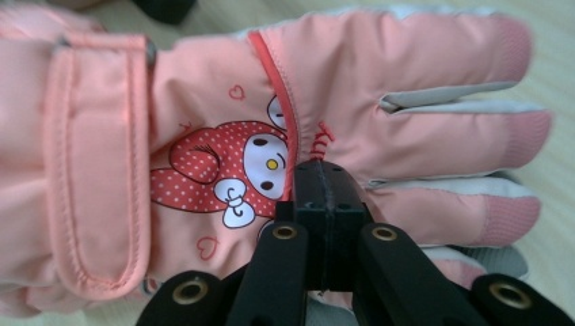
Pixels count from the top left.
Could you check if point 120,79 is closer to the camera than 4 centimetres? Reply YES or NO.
NO.
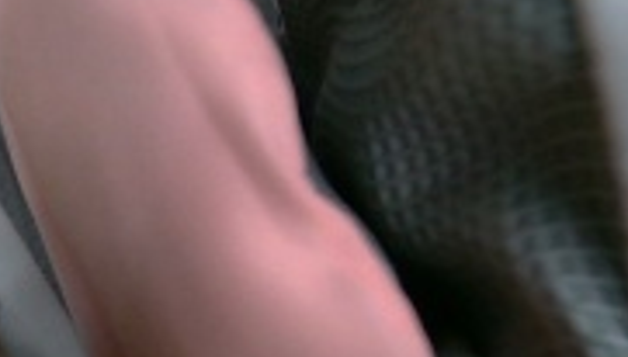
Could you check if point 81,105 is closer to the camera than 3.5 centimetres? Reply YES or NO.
NO.
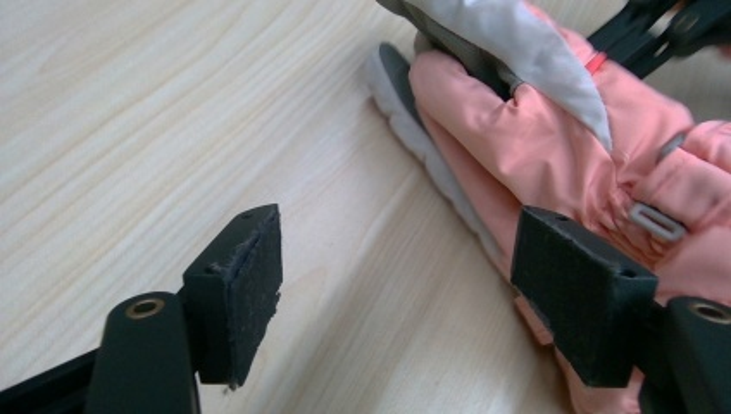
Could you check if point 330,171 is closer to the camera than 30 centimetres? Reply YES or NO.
YES.
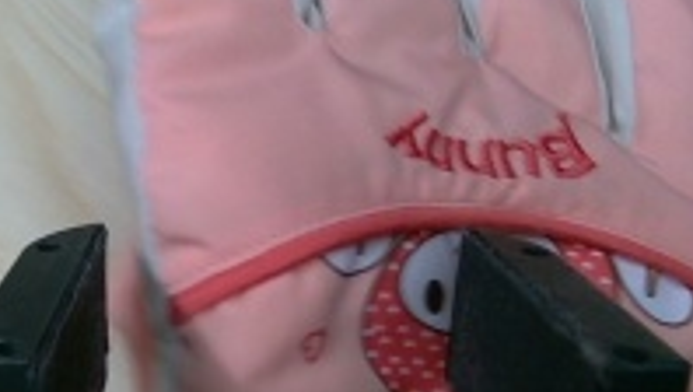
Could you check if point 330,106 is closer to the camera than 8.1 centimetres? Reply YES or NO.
NO.
